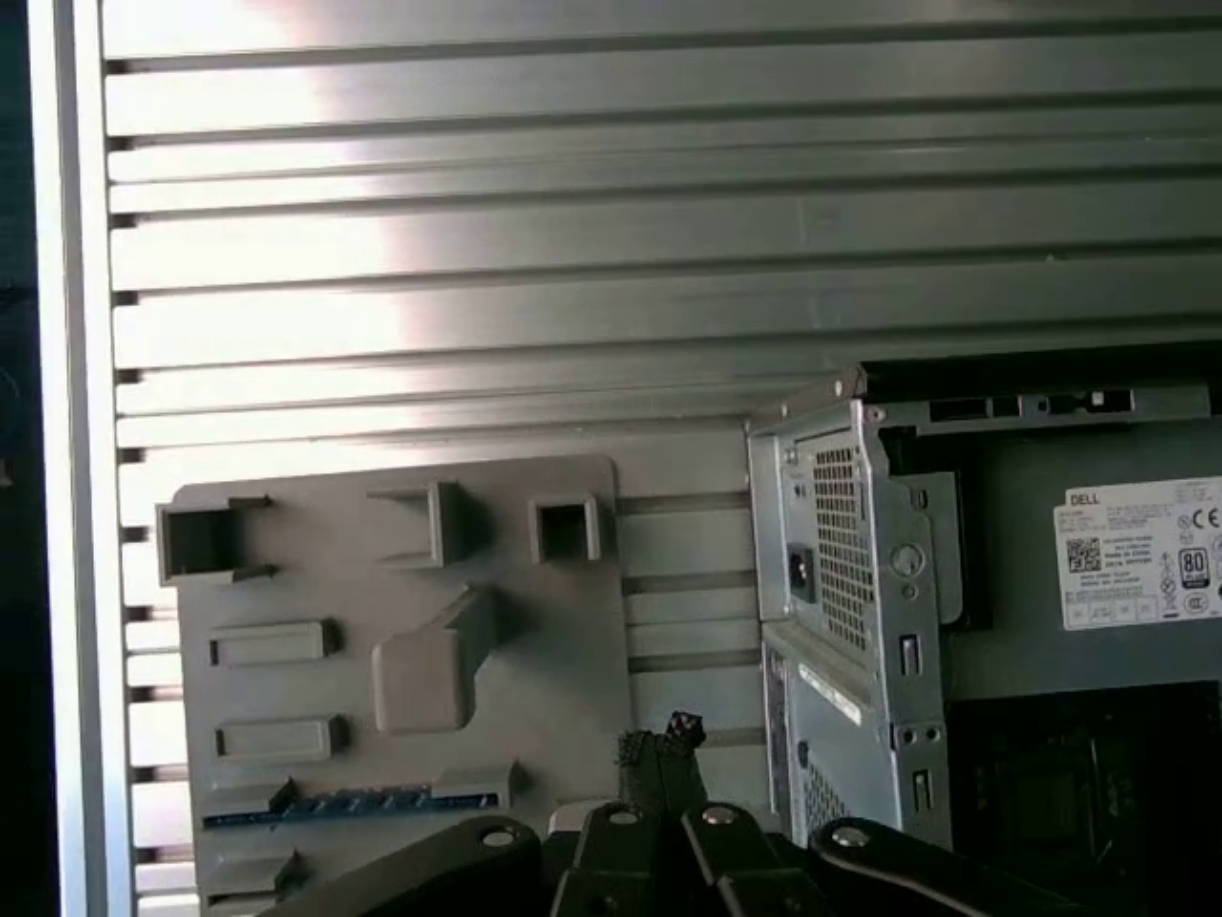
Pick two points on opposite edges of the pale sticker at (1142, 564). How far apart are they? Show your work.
Actual size: about 4.3 cm
Edge pixels: (1136, 483), (1147, 624)
Apparent size = sqrt((1147 - 1136)^2 + (624 - 483)^2) = 141 px
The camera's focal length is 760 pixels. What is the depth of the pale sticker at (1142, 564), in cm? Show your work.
Depth = focal length * actual size / apparent size = 760 * 4.3 / 141 = 23.2 cm
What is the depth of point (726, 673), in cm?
37.9
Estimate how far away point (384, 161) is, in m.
0.383
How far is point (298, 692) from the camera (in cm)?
36.7
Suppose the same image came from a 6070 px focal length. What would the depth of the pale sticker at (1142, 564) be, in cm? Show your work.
Depth = focal length * actual size / apparent size = 6070 * 4.3 / 141 = 185.1 cm
